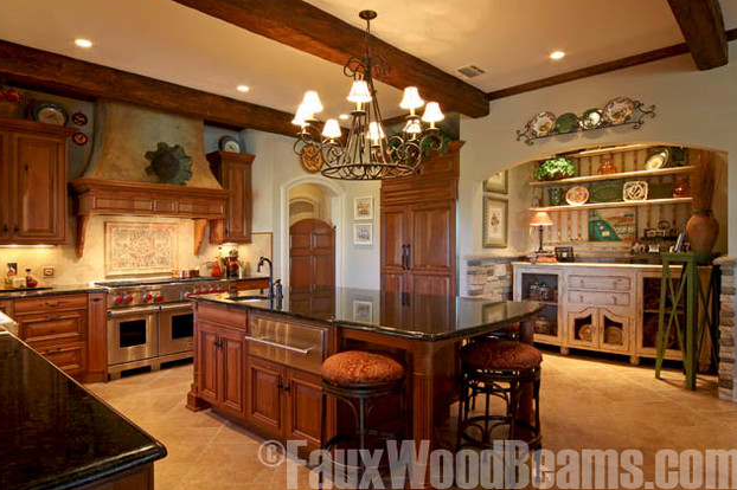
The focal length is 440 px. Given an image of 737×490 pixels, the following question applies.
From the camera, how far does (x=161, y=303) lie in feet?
15.4

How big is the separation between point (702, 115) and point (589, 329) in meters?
2.46

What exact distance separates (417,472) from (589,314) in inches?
145

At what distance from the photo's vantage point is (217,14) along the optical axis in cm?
282

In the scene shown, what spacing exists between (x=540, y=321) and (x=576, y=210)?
1.56m

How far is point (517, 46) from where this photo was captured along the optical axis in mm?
3776

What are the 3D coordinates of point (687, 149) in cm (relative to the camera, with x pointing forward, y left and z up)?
(485, -351, 105)

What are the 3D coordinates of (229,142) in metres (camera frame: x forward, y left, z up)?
(5.93, 1.87, 1.38)

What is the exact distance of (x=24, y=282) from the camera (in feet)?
14.1

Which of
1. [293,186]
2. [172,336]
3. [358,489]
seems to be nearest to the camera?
[358,489]

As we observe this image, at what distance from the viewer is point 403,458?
8.44 feet

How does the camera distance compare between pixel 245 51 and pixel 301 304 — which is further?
pixel 245 51

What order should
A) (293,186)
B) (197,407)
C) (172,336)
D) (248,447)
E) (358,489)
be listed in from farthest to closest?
(293,186)
(172,336)
(197,407)
(248,447)
(358,489)

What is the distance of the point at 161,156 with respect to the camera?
4.98 metres

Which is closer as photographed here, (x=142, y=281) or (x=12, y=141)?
(x=12, y=141)

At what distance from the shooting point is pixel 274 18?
289cm

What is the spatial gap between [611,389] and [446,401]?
73.0 inches

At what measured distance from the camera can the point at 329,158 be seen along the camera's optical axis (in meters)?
6.87

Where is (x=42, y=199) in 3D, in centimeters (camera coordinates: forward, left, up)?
(421, 312, 44)

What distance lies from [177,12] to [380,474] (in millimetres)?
3391

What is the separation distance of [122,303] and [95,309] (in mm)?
237

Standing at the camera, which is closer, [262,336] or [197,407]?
[262,336]

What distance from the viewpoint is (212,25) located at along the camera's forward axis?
340 centimetres
